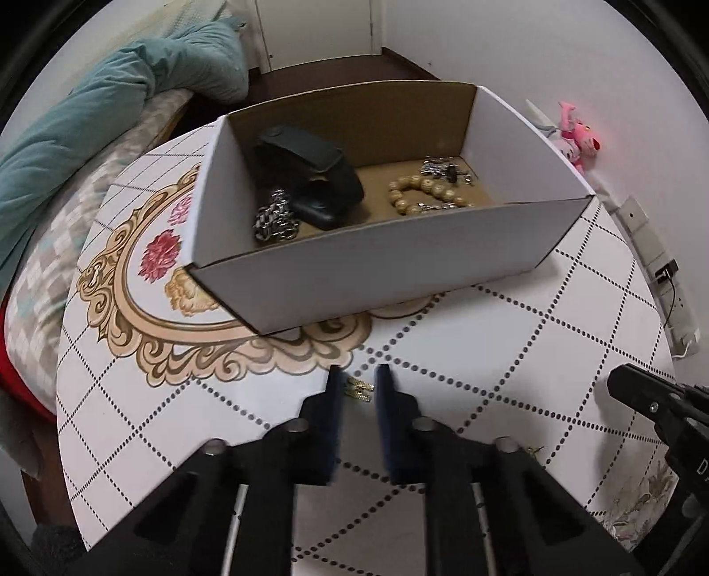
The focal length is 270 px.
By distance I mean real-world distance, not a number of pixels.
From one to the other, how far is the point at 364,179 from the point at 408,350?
5.00 inches

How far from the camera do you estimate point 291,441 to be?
0.071 metres

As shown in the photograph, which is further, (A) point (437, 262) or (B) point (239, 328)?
(B) point (239, 328)

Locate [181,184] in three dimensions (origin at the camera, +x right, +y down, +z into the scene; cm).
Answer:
(-17.1, -11.4, 20.7)

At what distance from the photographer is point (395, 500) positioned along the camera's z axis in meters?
0.105

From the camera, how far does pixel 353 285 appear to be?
117 mm

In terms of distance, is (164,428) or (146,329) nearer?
(164,428)

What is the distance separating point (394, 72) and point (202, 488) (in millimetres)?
1966

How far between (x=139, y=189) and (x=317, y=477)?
0.334 m

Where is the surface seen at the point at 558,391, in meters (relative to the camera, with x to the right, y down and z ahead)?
(0.117, 0.052, 0.121)

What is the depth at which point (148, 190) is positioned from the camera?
212 mm

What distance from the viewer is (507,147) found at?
0.454ft

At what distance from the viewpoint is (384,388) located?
0.336 ft

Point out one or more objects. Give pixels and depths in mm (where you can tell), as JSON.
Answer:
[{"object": "bead bracelet", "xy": [425, 192]}, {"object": "open box", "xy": [376, 261], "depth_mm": 103}]

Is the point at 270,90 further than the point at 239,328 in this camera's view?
Yes

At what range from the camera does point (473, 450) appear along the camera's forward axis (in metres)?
0.069

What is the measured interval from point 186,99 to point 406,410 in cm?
90.0

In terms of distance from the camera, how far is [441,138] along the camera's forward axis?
0.179m
